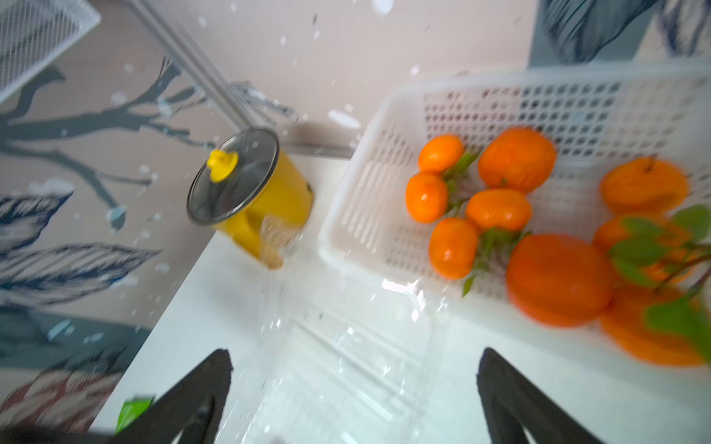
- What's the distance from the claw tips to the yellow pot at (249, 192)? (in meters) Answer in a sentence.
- Measured at the fingertips, my distance to the yellow pot at (249, 192) is 0.293m.
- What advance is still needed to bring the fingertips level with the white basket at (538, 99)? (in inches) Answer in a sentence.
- The fingertips would draw even with the white basket at (538, 99) after a forward move of 9.8in.
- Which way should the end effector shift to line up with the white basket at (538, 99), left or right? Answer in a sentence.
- To center on the white basket at (538, 99), the arm must translate right.
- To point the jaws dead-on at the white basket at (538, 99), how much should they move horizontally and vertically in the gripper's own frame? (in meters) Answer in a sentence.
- The alignment correction needed for the white basket at (538, 99) in the gripper's own frame is 0.208m to the right and 0.076m up.
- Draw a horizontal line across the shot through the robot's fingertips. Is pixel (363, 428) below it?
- Yes.
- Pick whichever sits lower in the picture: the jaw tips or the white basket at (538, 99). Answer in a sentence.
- The jaw tips are lower in the picture.
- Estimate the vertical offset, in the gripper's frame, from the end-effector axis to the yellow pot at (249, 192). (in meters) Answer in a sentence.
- The up/down move of the end effector in its own frame that lines it up with the yellow pot at (249, 192) is 0.032m down.
